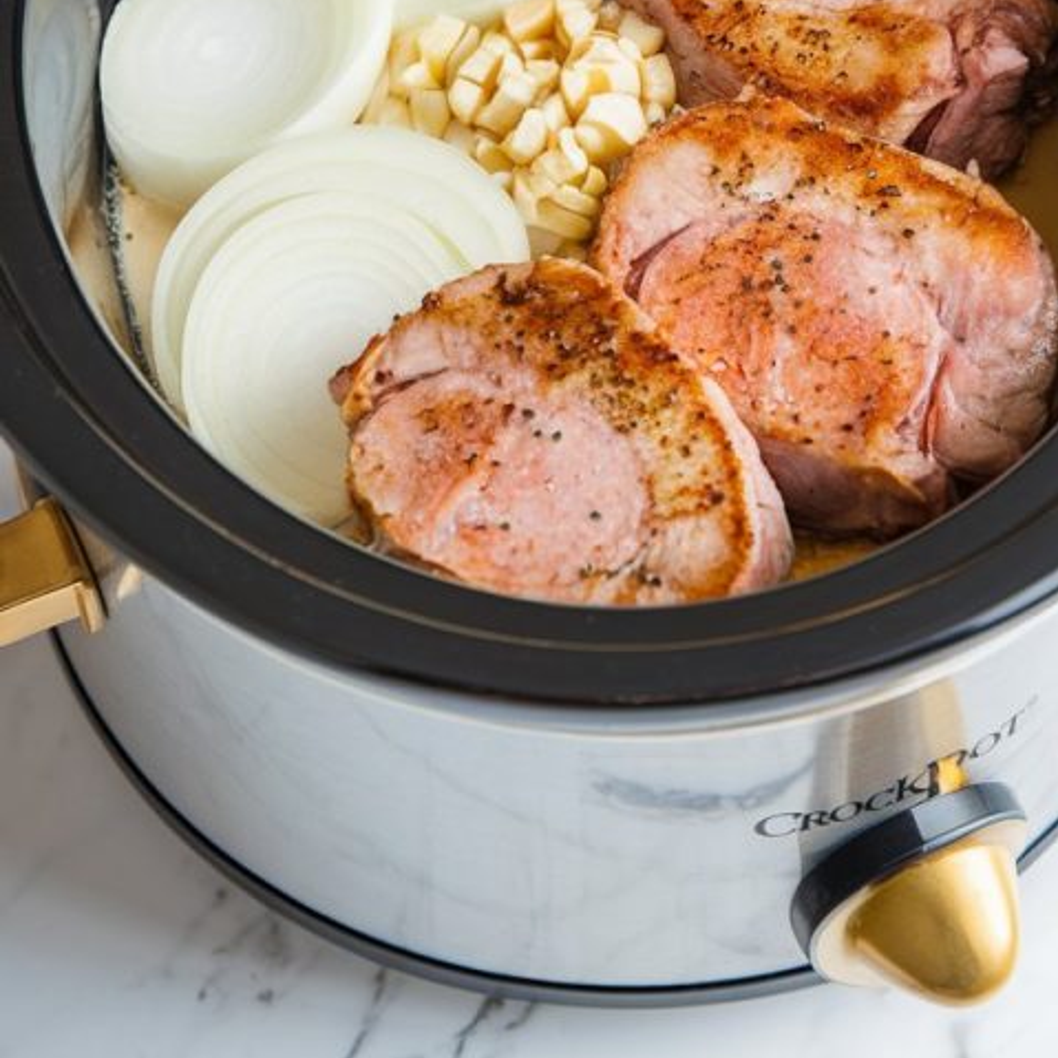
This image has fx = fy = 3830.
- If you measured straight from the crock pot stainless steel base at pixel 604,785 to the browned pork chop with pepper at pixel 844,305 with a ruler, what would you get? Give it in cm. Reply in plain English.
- The distance of the crock pot stainless steel base at pixel 604,785 from the browned pork chop with pepper at pixel 844,305 is about 13.7cm.
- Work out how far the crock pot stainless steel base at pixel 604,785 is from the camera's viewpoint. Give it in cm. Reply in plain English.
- Relative to the camera, the crock pot stainless steel base at pixel 604,785 sits at a depth of 76.0cm.
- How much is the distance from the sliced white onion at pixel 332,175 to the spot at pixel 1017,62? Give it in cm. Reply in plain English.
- Taking depth into account, the sliced white onion at pixel 332,175 and the spot at pixel 1017,62 are 16.0cm apart.
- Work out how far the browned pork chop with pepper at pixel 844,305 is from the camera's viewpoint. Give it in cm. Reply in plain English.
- The browned pork chop with pepper at pixel 844,305 is at a depth of 84.7cm.
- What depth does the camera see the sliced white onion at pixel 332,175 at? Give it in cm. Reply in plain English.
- Along the camera's viewing axis, the sliced white onion at pixel 332,175 is 86.5cm out.
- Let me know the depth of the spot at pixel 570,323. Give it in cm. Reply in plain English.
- In camera coordinates, the spot at pixel 570,323 has a depth of 82.3cm.
